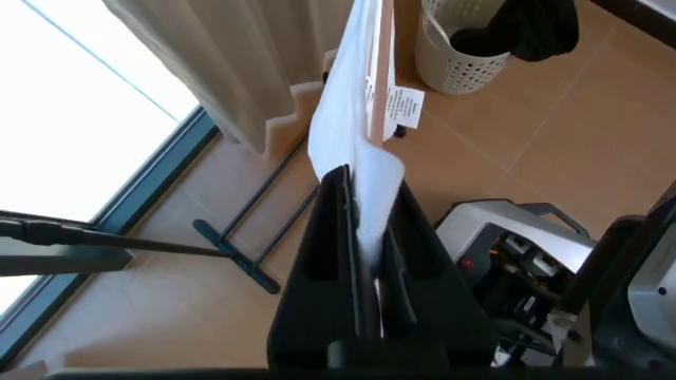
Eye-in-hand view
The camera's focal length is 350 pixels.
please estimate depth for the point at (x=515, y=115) about 1.33 meters
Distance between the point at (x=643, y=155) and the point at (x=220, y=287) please about 1.63 meters
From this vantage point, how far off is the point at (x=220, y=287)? about 1.24 meters
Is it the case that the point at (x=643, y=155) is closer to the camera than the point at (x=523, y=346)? no
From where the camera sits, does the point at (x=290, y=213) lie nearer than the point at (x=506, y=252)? no
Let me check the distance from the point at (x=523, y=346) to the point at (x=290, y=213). about 0.86 meters
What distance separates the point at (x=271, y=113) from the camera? about 1.27 meters
